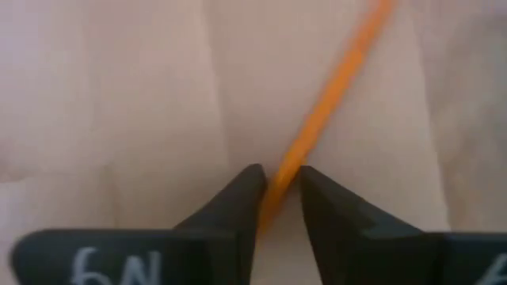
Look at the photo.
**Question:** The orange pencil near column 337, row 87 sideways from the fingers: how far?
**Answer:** right by 2.0 centimeters

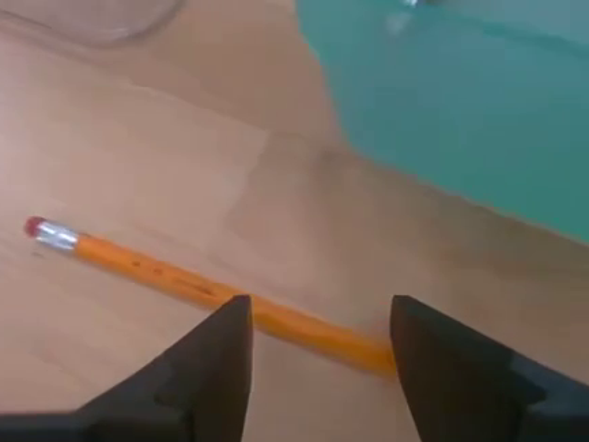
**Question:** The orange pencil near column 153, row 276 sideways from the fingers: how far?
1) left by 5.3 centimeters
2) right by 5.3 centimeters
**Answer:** 1

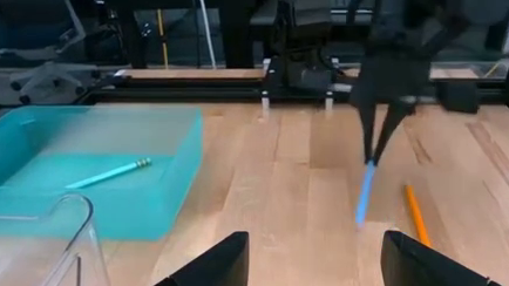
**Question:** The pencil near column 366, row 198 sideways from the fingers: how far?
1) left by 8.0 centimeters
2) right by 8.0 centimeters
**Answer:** 2

